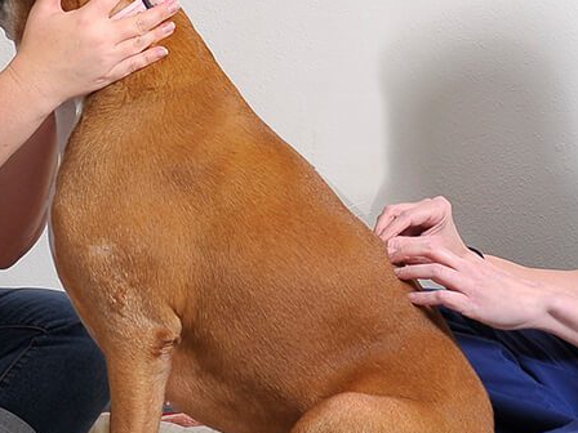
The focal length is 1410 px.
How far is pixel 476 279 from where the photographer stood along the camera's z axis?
2111 millimetres

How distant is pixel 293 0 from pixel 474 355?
3.03 feet

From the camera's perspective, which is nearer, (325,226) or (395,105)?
(325,226)

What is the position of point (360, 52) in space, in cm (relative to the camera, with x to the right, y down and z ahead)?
(15, -34, 290)

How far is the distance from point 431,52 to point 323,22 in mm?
231

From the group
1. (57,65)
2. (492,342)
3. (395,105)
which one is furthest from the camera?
(395,105)

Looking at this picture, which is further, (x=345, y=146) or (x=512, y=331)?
(x=345, y=146)

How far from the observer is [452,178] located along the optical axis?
2956 mm

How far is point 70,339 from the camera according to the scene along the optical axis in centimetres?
251

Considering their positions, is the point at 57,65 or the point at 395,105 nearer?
the point at 57,65

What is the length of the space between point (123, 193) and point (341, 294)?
348mm

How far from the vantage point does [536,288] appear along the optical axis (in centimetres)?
214

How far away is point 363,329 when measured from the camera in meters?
2.05

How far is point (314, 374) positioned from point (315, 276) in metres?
0.14

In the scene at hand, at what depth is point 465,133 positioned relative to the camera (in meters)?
2.93

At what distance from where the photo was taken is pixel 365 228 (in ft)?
7.07

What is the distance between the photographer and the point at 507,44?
2.91 metres

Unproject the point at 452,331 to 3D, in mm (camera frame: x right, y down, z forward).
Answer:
(269, 191, 2325)

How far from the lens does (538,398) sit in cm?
230

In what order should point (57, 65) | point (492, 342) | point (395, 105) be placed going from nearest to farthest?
1. point (57, 65)
2. point (492, 342)
3. point (395, 105)

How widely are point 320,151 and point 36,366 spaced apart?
821 mm

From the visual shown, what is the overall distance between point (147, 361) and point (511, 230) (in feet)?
3.85

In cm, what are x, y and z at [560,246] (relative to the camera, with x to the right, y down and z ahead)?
(57, 6, 299)
